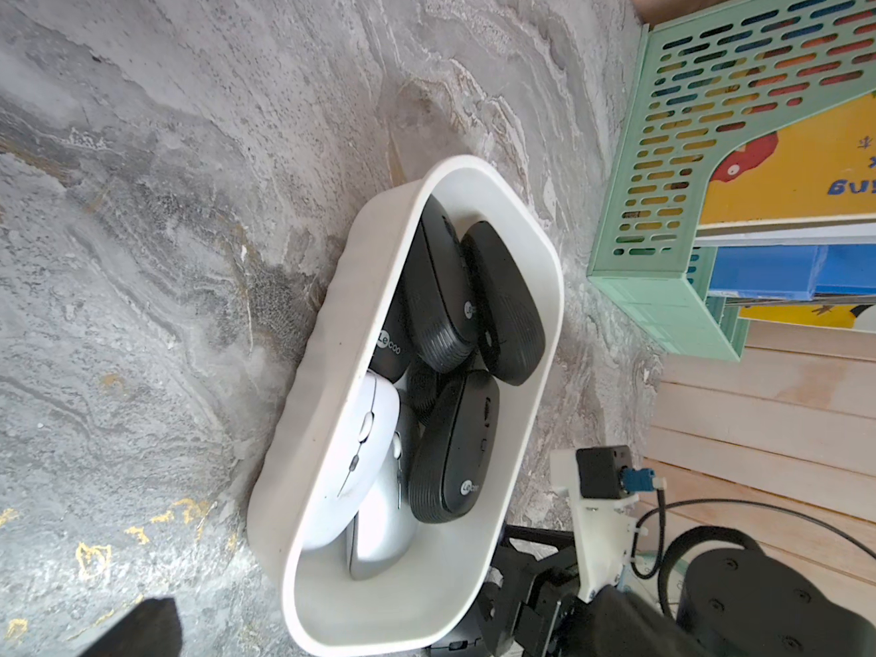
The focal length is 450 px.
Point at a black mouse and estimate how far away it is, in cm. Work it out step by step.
Position in the image: (454, 449)
Endpoints: (421, 438), (489, 455)
Size in the image = √((489 − 421)² + (455 − 438)²) = 70 px
True size ≈ 4.4 cm
Depth = focal length × true size ÷ size in the image = 450 × 4.4 ÷ 70 = 28.3 cm
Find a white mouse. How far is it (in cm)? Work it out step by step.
Position in the image: (366, 432)
Endpoints: (316, 548), (389, 382)
Size in the image = √((389 − 316)² + (548 − 382)²) = 181 px
True size ≈ 9.4 cm
Depth = focal length × true size ÷ size in the image = 450 × 9.4 ÷ 181 = 23.4 cm
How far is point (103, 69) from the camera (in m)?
0.173
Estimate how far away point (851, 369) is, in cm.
57.2
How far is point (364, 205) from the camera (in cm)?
26.4
